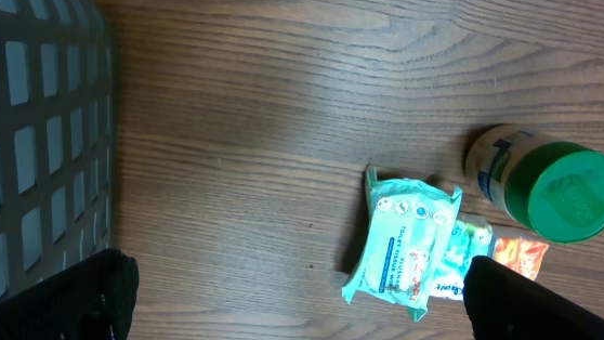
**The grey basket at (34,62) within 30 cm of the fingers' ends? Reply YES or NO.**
YES

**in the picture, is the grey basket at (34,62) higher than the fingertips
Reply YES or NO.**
YES

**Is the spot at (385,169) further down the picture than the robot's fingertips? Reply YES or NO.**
NO

